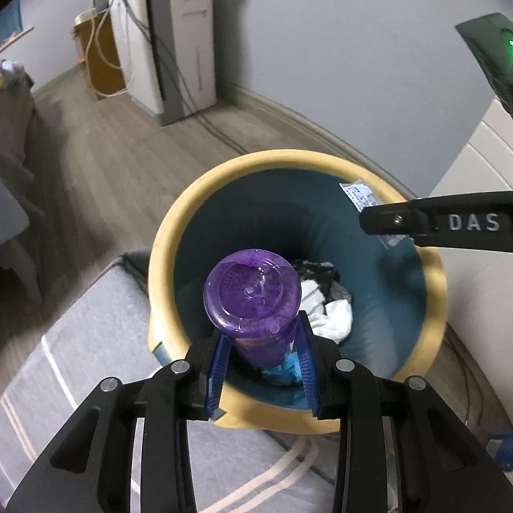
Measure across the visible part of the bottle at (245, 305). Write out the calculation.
Physical span ≈ 4.2 cm
Endpoints: (203, 298), (297, 314)
Span in the image = sqrt((297 - 203)^2 + (314 - 298)^2) = 95 px
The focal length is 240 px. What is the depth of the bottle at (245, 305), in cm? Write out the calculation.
Depth = focal length * physical span / span in the image = 240 * 4.2 / 95 = 10.6 cm
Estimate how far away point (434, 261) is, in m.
0.190
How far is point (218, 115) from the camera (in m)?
0.719
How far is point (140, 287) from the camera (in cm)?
20.2
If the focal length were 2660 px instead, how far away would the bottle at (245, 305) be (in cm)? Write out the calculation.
Depth = focal length * physical span / span in the image = 2660 * 4.2 / 95 = 117.6 cm
